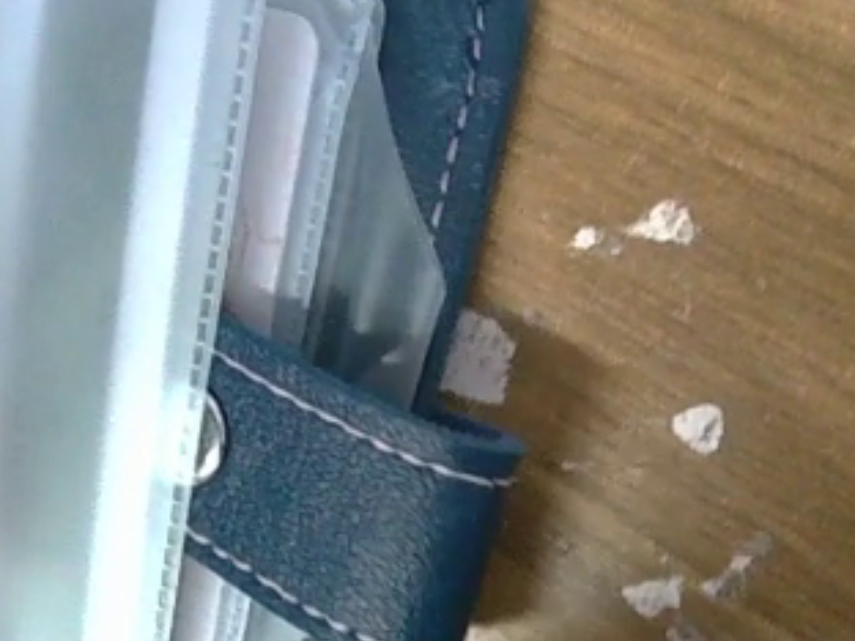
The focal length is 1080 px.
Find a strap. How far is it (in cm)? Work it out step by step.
Location: (349, 510)
Edges: (223, 461), (484, 569)
Apparent size = √((484 - 223)² + (569 - 461)²) = 282 px
Real size ≈ 2.5 cm
Distance = focal length · real size / apparent size = 1080 · 2.5 / 282 = 9.6 cm
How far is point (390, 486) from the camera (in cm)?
9.0
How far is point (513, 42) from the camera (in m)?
0.09
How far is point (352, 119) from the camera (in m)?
0.10
